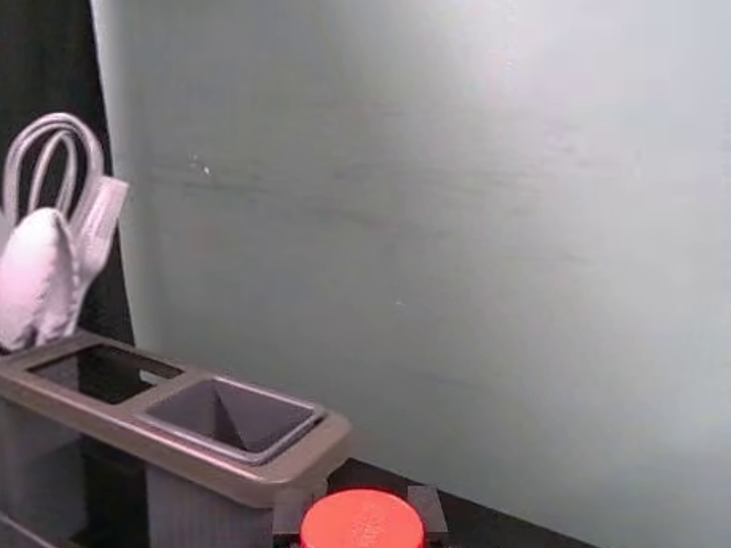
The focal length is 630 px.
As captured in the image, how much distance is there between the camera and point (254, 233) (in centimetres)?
89.3

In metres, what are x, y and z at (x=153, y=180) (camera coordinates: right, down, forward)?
(-0.333, -0.147, 0.961)

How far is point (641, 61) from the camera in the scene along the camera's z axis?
0.64 metres

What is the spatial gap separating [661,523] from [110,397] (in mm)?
671

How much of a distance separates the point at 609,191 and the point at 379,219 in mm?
266

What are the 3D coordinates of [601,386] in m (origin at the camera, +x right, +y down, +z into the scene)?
(0.262, 0.126, 0.721)

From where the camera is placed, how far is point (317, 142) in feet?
2.68

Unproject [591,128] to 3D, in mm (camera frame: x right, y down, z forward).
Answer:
(233, -151, 670)

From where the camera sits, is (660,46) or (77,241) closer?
(77,241)

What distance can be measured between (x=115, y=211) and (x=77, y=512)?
17.4cm

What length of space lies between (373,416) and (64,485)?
57.2 cm

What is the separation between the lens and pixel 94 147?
0.30 metres

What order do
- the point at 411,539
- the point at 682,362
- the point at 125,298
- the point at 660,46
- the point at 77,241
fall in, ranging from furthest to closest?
the point at 125,298
the point at 682,362
the point at 660,46
the point at 77,241
the point at 411,539

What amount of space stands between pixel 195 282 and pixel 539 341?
521 millimetres

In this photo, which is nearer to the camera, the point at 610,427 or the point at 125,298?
the point at 610,427

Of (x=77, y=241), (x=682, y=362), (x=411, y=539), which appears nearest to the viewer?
(x=411, y=539)

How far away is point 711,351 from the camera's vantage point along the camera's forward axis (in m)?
0.67

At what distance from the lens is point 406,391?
0.83 metres

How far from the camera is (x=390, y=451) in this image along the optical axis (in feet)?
2.84

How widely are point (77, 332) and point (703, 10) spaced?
61.1 cm

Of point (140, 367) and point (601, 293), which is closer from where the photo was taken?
point (140, 367)

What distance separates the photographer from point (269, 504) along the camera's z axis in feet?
0.69

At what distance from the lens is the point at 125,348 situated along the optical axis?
0.31 metres
